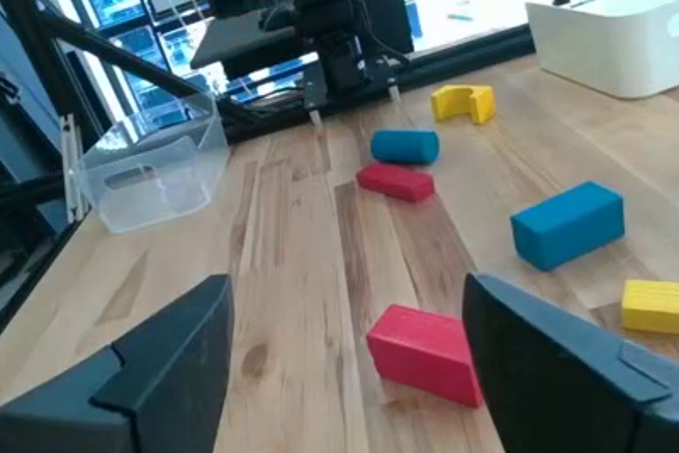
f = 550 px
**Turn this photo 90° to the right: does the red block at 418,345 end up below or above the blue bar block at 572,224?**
Above.

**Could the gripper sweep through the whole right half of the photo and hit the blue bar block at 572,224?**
Yes.

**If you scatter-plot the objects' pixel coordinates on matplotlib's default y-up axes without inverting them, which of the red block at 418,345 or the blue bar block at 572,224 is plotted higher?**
The red block.

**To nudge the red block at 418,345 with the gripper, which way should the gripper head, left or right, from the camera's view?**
Right.

